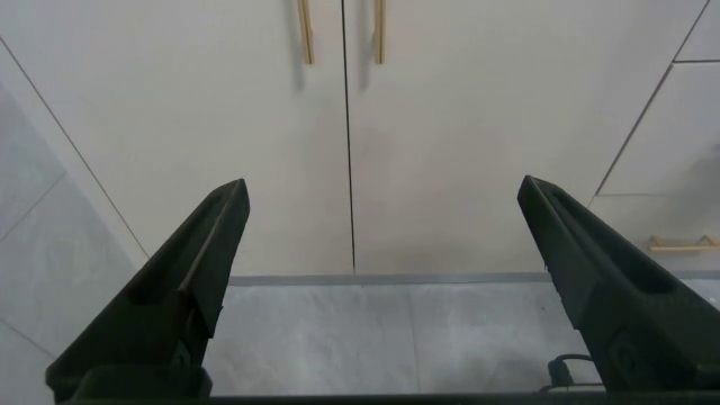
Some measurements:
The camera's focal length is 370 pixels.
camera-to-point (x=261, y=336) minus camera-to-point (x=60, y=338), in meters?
0.219
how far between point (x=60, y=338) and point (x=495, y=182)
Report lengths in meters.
0.717
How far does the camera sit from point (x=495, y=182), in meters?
0.584
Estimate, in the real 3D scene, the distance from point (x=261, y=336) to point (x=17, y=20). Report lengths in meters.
0.633
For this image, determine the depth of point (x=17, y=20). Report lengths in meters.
0.411
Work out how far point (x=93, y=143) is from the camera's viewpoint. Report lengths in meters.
0.527
